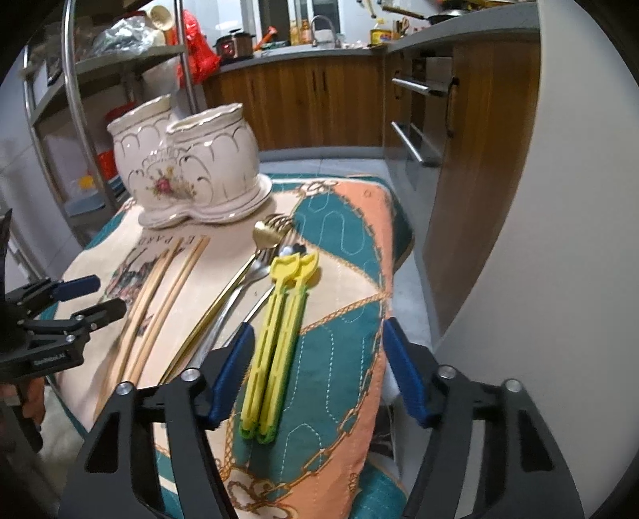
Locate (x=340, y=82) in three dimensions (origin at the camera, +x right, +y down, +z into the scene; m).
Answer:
(0.128, -1.115, 1.211)

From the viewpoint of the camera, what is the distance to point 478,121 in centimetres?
32.0

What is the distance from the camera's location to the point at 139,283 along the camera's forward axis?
0.196 m

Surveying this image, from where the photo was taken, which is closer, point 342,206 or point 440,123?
point 342,206

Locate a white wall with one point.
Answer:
(539, 239)

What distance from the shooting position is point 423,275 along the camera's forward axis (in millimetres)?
755

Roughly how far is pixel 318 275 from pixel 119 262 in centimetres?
24.4

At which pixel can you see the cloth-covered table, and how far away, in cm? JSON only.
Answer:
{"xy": [352, 247], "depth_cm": 20.8}

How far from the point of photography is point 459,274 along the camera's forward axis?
0.474 metres

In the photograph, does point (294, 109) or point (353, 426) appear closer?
point (353, 426)

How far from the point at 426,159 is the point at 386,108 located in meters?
0.913

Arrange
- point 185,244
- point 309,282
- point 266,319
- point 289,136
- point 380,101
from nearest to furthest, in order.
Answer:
point 266,319 < point 309,282 < point 185,244 < point 380,101 < point 289,136

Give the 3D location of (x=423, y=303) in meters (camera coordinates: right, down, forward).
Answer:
(0.338, 0.130, 0.753)

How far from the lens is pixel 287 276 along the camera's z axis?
0.181 m

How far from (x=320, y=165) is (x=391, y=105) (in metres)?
0.632

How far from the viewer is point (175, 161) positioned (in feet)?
0.605

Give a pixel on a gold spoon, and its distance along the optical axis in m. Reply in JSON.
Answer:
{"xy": [266, 231], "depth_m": 0.202}

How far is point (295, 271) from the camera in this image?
0.184 metres

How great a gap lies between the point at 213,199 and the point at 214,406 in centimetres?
19.8

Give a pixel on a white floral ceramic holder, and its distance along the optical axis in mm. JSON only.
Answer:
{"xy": [192, 167], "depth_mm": 185}

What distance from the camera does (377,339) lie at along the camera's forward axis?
0.505 ft
